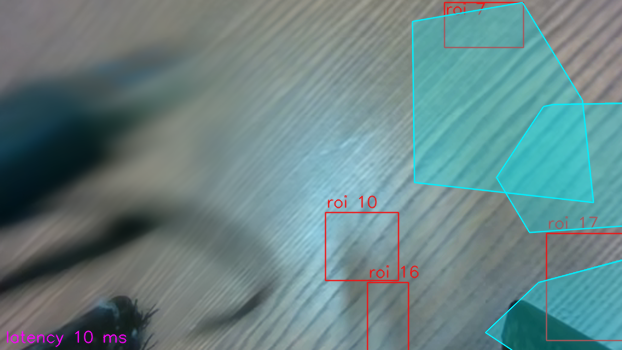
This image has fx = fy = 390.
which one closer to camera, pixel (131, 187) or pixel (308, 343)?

Pixel (308, 343).

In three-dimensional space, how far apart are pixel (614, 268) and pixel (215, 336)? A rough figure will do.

25 centimeters.

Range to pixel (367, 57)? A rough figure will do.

27 centimeters.

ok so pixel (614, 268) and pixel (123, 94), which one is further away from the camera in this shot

Pixel (123, 94).

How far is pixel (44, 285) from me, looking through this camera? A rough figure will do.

30 centimeters.

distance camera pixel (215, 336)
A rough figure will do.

26 centimeters.

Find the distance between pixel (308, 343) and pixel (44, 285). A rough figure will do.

21 centimeters.

